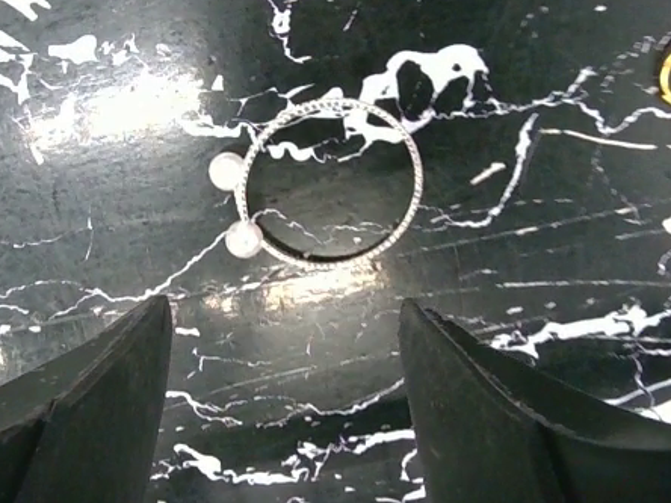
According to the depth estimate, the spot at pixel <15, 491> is 0.063 m from the camera.
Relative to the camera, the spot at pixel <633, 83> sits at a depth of 0.178 m.
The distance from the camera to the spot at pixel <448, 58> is 0.172 m.
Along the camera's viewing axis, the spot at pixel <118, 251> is 0.193 m out.
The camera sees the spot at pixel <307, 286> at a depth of 0.202 m.
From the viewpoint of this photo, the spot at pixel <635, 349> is 0.220 m away.
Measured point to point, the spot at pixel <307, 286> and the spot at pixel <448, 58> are 0.085 m apart.
